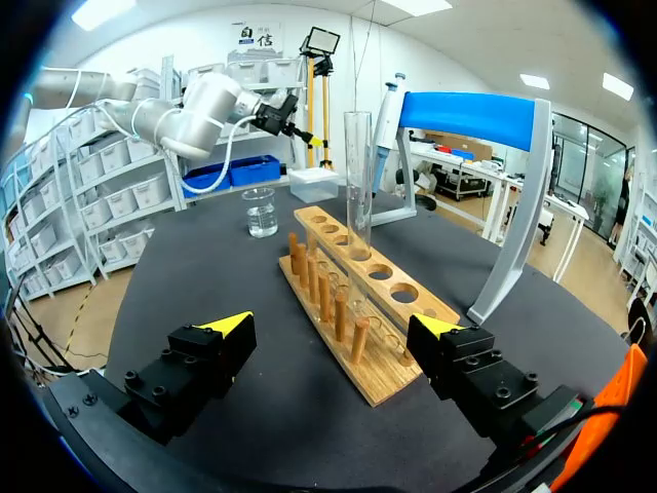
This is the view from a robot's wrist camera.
Prompt: In the actual world, the spot at (x=240, y=305) is how far from the spot at (x=454, y=177)?
Response: The spot at (x=240, y=305) and the spot at (x=454, y=177) are 3.294 metres apart.

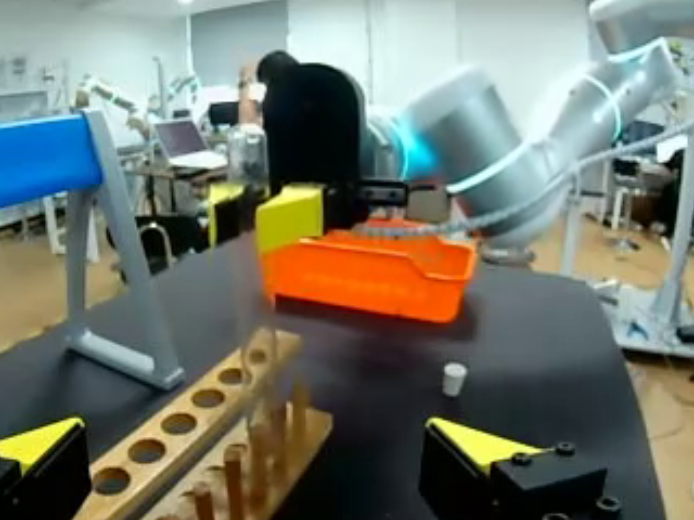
Prompt: In the actual world, the spot at (x=48, y=206) is how far from the spot at (x=42, y=76)?
Response: The spot at (x=48, y=206) and the spot at (x=42, y=76) are 1.995 metres apart.

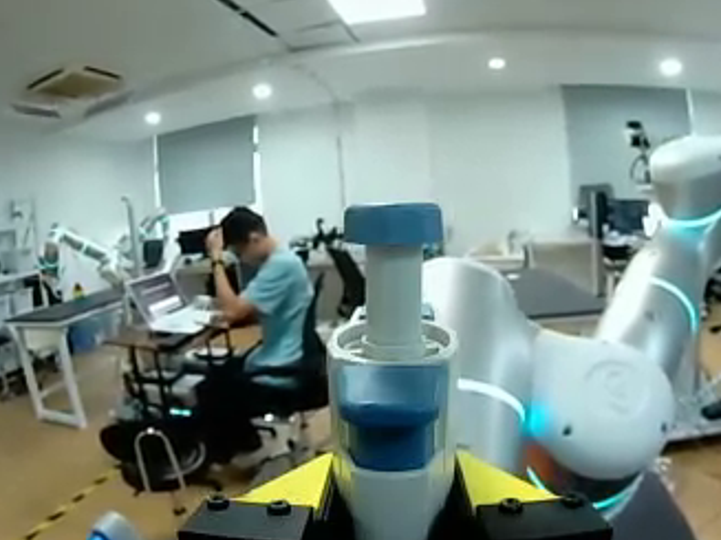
Prompt: In the actual world, the spot at (x=605, y=181) is how far from the spot at (x=168, y=51)?
Response: The spot at (x=605, y=181) and the spot at (x=168, y=51) are 4.686 metres apart.

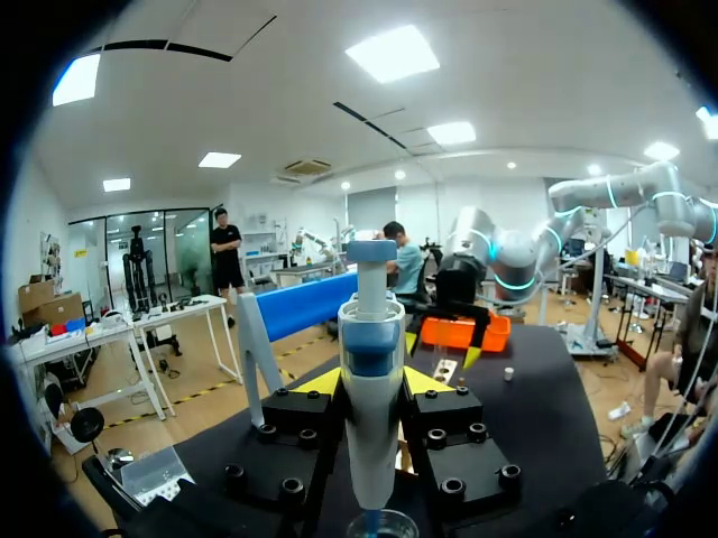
Prompt: In the actual world, the spot at (x=496, y=164) is how far from the pipette at pixel (x=370, y=369)?
Response: The spot at (x=496, y=164) and the pipette at pixel (x=370, y=369) are 4.887 metres apart.

